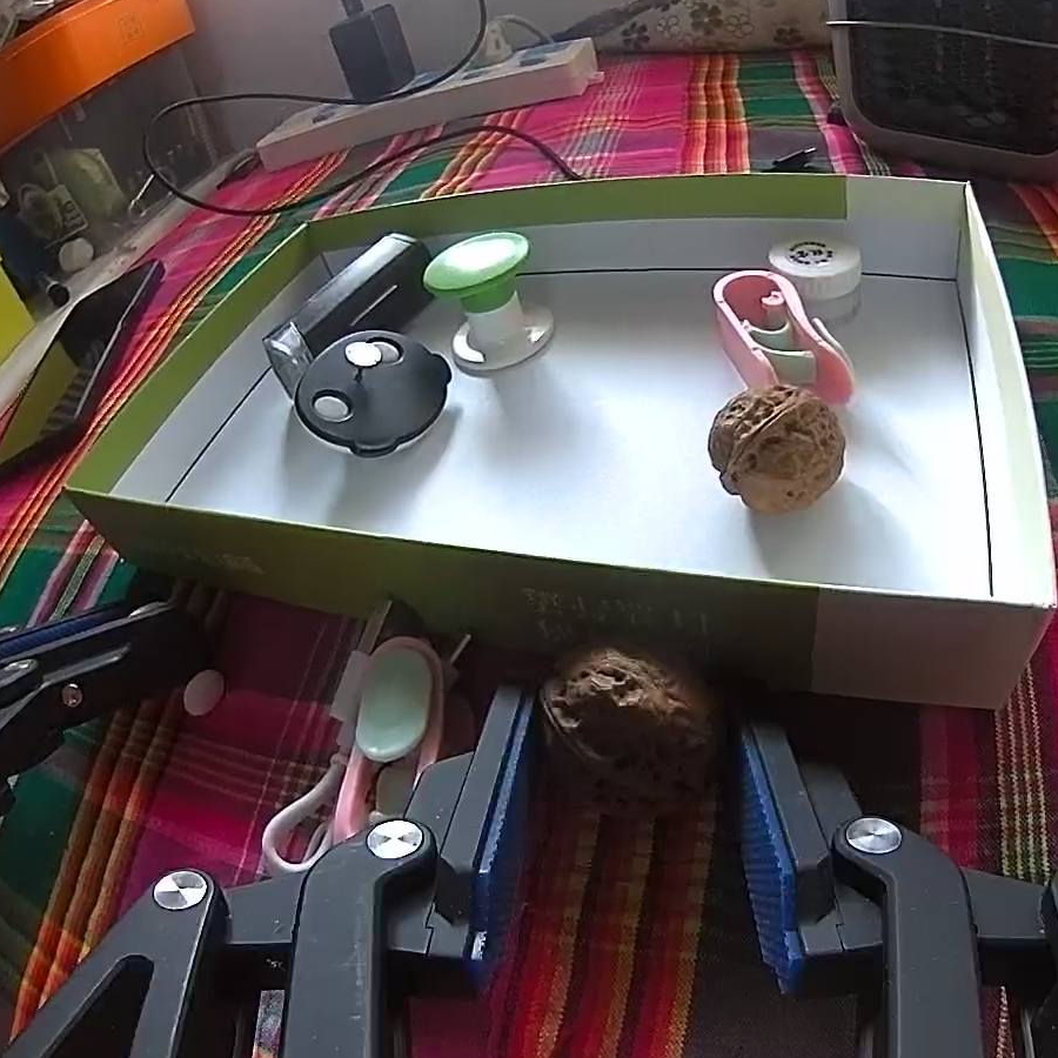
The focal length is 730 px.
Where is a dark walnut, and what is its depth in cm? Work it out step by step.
Position in the image: (630, 718)
Opposite edges: (539, 717), (721, 739)
Size in pixels = sqrt((721 - 539)**2 + (739 - 717)**2) = 183 px
Physical size ~ 2.9 cm
Distance = focal length * physical size / size in pixels = 730 * 2.9 / 183 = 11.6 cm
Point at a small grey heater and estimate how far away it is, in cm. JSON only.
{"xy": [971, 25], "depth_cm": 20.6}
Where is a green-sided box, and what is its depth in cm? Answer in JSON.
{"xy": [912, 648], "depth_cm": 11.0}
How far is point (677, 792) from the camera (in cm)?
10.9
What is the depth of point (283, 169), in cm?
45.4
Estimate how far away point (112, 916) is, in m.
0.118
